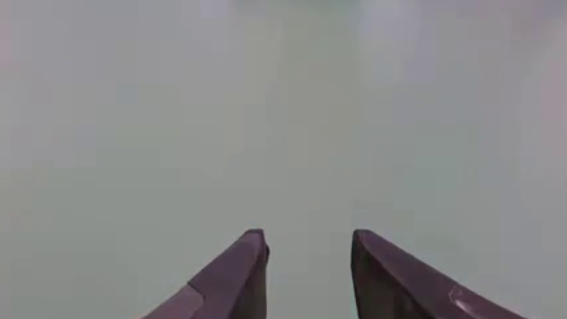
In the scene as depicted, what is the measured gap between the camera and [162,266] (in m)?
0.212

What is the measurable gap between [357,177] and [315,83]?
9.4 cm

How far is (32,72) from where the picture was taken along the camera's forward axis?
1.050 feet

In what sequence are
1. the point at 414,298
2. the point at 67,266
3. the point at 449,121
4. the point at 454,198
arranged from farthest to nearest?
the point at 449,121 → the point at 454,198 → the point at 67,266 → the point at 414,298

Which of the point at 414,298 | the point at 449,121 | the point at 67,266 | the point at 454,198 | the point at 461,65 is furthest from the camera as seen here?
the point at 461,65

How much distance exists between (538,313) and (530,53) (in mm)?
234

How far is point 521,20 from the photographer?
1.285 feet

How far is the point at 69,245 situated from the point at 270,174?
0.381 ft

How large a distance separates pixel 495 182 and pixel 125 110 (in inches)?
9.52

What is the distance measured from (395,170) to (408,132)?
38mm

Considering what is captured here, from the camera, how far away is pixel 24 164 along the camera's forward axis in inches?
10.09

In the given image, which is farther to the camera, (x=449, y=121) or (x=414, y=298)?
(x=449, y=121)

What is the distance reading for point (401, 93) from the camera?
315 mm

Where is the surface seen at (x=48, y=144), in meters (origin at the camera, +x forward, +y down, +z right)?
(0.269, -0.010, -0.150)

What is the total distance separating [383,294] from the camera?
8.3 cm

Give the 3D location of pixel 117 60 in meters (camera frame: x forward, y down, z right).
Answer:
(0.333, -0.077, -0.129)

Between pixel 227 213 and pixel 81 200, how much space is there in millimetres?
84

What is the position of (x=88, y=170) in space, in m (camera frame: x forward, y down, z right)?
(0.255, 0.007, -0.118)

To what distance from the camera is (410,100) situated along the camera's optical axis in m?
0.311

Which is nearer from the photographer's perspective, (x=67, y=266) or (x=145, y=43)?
(x=67, y=266)

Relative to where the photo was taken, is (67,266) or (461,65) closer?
(67,266)

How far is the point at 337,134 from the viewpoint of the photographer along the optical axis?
28.4 centimetres

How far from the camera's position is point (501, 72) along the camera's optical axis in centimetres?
33.8
